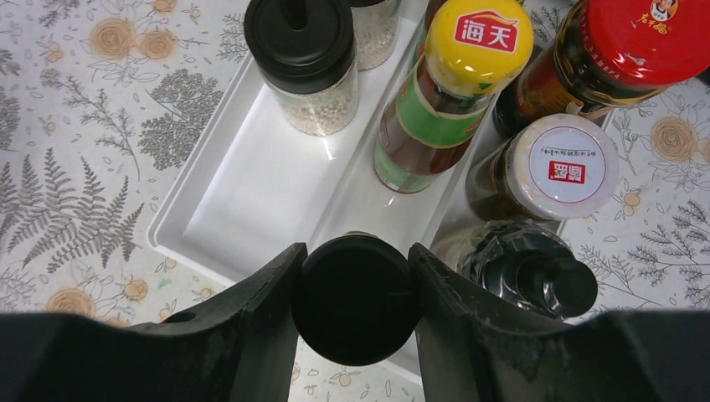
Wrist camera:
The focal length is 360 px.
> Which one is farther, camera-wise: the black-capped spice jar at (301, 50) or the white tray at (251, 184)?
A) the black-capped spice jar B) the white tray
B
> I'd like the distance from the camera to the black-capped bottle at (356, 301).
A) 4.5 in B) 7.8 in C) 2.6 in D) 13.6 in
A
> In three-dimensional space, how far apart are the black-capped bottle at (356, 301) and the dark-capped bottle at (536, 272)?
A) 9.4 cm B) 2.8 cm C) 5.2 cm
A
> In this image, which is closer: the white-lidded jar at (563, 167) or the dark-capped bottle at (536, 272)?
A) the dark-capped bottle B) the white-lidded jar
A
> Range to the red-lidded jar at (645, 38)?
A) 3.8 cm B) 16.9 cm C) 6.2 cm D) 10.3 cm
B
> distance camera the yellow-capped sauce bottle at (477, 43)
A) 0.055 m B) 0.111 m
B
